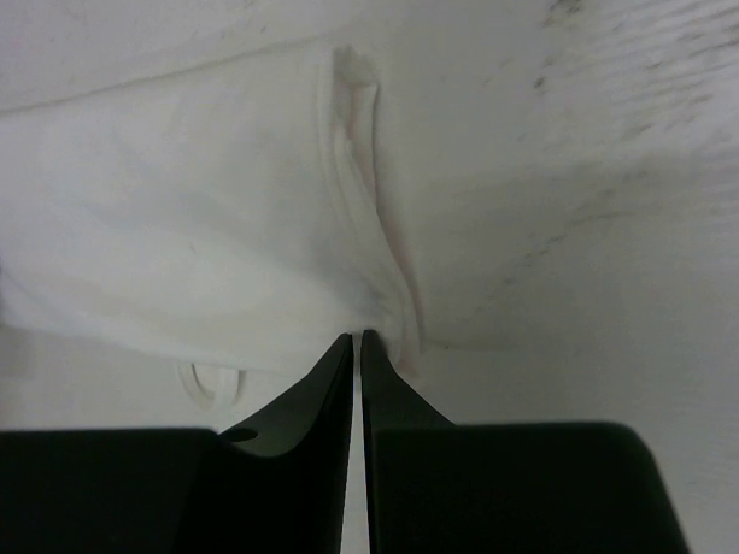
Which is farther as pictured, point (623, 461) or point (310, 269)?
point (310, 269)

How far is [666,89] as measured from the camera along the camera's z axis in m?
0.10

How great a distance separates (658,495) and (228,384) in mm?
194

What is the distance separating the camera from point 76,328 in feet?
0.86

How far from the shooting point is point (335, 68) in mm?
136

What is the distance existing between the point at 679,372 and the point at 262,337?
13.5cm

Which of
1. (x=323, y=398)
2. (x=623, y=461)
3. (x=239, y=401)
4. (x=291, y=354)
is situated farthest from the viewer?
(x=239, y=401)

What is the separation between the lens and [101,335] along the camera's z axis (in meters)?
0.25

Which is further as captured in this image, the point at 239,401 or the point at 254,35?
the point at 239,401

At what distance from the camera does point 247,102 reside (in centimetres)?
15.6

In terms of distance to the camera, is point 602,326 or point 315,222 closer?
point 602,326

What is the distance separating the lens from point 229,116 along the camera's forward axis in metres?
0.16

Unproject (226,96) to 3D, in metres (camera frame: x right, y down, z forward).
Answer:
(-0.049, -0.061, 0.161)

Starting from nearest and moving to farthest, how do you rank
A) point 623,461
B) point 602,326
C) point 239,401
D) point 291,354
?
point 623,461, point 602,326, point 291,354, point 239,401

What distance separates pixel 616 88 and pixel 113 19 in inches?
7.27

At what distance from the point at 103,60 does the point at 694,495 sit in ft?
0.82

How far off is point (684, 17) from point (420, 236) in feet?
0.25

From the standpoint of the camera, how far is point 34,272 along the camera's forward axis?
0.27 m

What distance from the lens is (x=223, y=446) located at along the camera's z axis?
3.4 centimetres

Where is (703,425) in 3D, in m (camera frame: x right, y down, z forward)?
(0.078, 0.035, 0.109)

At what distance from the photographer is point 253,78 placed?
6.03 inches

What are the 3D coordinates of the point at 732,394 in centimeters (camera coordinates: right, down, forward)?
(8.2, 2.6, 10.4)

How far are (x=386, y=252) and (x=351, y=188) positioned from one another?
2.2 cm
